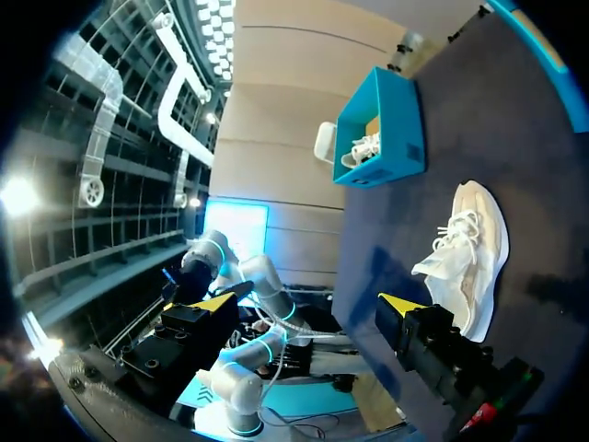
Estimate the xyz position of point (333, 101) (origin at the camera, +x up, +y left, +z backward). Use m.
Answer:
(1.544, -0.320, -2.034)

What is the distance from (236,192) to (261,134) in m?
0.702

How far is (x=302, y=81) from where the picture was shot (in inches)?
73.10

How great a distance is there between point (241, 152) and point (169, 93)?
337.8cm

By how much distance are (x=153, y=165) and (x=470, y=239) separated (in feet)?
19.963

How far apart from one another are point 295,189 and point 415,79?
5.668ft

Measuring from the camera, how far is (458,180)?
0.305m

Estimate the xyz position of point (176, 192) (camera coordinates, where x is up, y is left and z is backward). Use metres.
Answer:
(1.020, 4.010, -4.870)

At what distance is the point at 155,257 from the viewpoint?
445.6cm

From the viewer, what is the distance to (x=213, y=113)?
4.861 meters

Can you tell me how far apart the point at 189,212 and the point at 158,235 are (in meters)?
1.339

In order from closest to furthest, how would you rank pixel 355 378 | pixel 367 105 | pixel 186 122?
1. pixel 367 105
2. pixel 355 378
3. pixel 186 122

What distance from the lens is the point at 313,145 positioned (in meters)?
2.042

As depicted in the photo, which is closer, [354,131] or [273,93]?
[354,131]

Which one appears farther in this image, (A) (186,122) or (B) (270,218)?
(A) (186,122)

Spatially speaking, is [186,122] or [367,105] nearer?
[367,105]

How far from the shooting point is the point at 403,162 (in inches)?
15.82

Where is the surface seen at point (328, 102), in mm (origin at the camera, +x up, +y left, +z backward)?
(1515, -249, -2021)

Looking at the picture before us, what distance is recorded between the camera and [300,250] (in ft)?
7.029

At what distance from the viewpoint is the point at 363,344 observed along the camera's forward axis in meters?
0.609

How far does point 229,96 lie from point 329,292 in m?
2.635

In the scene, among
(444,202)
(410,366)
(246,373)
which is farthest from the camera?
(246,373)

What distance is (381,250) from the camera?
607mm
